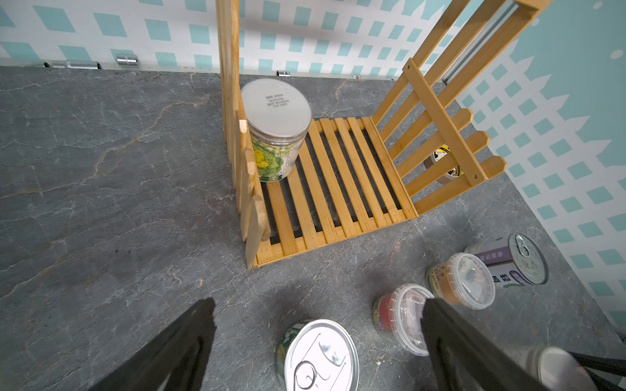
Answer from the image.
The tin can @ (x=277, y=106) lies at roughly 25.2 cm from the camera.
On the wrist cam picture, the tin can @ (x=277, y=106) is away from where the fingers aim, vertically, by 5.4 cm up.
Measured left/right from the fingertips, the tin can @ (x=277, y=106) sits 4.5 cm left.
